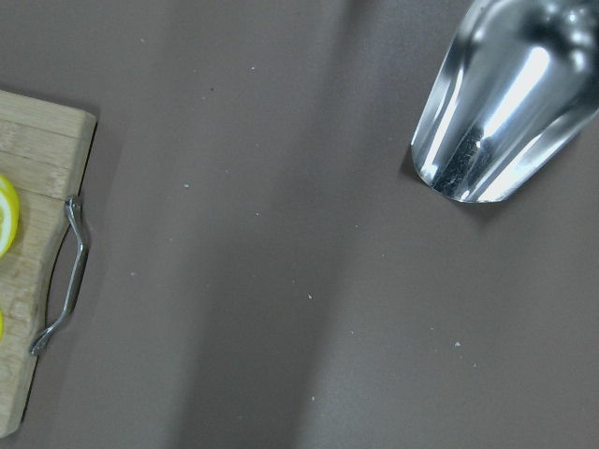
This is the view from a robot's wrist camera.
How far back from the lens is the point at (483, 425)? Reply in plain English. From the lens, the point at (483, 425) is about 28.5 cm away.
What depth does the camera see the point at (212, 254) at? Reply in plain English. Along the camera's viewing axis, the point at (212, 254) is 30.9 cm out.
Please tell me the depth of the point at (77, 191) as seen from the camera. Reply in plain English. The estimated depth of the point at (77, 191) from the camera is 31.7 cm.
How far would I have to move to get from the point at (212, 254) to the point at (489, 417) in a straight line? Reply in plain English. The real-world distance between the point at (212, 254) and the point at (489, 417) is approximately 21.7 cm.
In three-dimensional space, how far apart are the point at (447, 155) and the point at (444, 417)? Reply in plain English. A string stretched from the point at (447, 155) to the point at (444, 417) would measure 17.3 cm.
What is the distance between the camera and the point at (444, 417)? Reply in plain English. The point at (444, 417) has a depth from the camera of 28.8 cm.
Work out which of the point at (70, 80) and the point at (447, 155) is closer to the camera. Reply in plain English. Of the point at (70, 80) and the point at (447, 155), the lower depth value goes to the point at (447, 155).
